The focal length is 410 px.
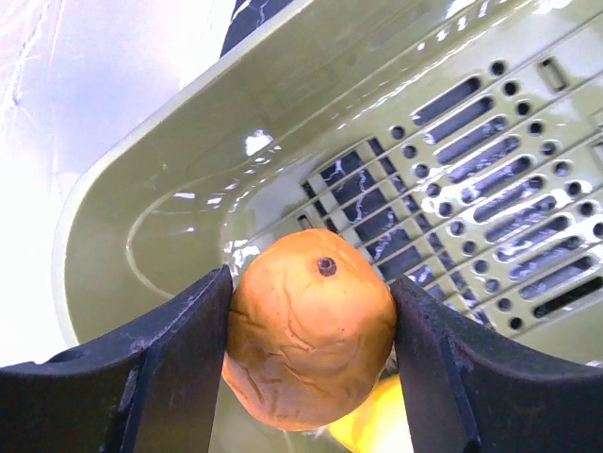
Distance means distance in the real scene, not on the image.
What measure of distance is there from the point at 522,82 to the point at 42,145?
31.5 centimetres

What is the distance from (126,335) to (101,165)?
114 mm

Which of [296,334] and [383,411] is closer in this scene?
[296,334]

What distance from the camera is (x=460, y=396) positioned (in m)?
0.075

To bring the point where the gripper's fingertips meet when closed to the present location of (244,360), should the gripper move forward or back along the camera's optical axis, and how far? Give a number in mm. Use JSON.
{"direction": "back", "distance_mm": 20}

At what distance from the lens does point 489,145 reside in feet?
0.897

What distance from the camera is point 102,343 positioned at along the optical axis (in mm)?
85

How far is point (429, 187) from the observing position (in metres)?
0.288

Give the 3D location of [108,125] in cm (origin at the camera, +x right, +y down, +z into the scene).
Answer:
(-14.4, -7.5, 30.8)

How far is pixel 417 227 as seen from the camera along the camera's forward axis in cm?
29.0

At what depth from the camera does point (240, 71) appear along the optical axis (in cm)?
16.7

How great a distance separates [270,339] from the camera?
122 millimetres

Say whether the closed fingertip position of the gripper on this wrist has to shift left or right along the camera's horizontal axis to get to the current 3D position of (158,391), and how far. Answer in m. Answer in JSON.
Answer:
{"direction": "left", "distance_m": 0.032}

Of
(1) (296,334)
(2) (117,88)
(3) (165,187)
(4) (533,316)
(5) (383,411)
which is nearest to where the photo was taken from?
(1) (296,334)

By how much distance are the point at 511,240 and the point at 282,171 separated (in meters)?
0.171

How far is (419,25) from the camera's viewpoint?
0.228 metres

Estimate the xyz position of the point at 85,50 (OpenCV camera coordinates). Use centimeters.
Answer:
(-13.8, -11.3, 26.4)

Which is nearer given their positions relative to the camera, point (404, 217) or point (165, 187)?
point (165, 187)

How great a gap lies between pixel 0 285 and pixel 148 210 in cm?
13.8

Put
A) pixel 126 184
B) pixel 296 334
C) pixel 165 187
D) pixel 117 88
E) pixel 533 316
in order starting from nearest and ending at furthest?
pixel 296 334 < pixel 126 184 < pixel 165 187 < pixel 533 316 < pixel 117 88

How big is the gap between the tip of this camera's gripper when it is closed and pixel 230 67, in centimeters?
8.9

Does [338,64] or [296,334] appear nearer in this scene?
[296,334]

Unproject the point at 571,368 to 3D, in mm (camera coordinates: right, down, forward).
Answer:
(43, 23, 63)

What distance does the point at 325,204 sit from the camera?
0.999 ft

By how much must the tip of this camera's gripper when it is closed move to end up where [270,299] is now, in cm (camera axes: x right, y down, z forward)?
(-1.3, 0.2, -2.5)

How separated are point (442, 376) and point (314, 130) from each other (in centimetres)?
22.6

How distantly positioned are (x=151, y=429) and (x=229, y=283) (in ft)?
0.224
